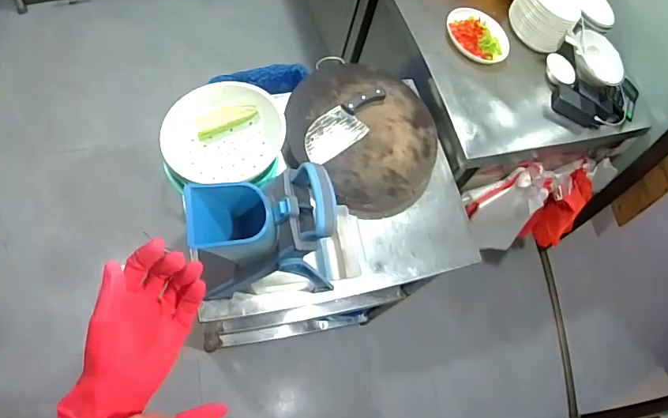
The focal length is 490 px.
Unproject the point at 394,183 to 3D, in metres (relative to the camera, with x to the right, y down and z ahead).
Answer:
(0.132, -0.051, 1.034)

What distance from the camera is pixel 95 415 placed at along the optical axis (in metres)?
0.39

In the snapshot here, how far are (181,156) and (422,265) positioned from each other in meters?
0.55

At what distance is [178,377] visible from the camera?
4.798ft

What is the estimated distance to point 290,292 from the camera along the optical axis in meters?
0.91

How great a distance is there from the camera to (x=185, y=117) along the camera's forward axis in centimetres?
86.7

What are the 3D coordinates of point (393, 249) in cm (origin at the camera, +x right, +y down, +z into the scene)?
(12.6, 8.4, 100.3)

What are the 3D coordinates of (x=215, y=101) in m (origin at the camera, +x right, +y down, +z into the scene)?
(-0.222, -0.203, 0.884)

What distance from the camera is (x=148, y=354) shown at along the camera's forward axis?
425 mm

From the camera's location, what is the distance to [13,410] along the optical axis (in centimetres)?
123.3

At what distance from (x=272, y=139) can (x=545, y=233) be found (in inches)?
38.55

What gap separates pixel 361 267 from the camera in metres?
0.93

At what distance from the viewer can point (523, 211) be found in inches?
52.56

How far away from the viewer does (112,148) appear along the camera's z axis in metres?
1.66
